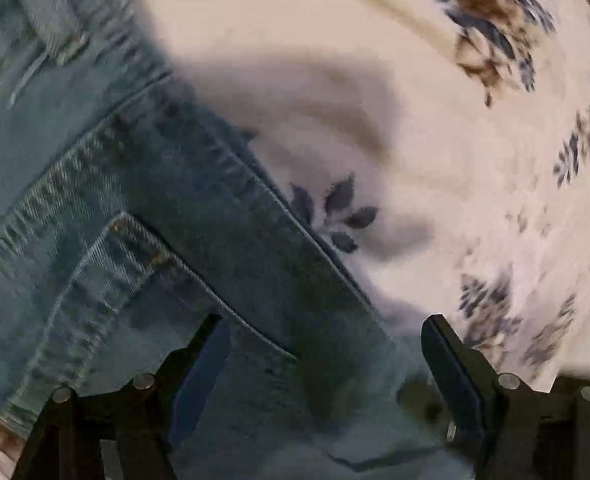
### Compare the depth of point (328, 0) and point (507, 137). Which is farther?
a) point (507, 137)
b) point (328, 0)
a

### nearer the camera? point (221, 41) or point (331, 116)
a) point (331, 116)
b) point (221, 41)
b

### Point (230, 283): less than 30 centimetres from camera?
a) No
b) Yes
b

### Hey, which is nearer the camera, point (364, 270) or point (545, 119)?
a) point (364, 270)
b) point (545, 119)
a

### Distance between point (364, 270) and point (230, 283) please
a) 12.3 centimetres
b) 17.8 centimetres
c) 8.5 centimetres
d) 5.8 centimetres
c

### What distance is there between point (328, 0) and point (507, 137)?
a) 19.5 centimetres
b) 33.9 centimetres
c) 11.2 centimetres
a

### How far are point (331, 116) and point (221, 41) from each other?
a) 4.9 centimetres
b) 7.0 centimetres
b

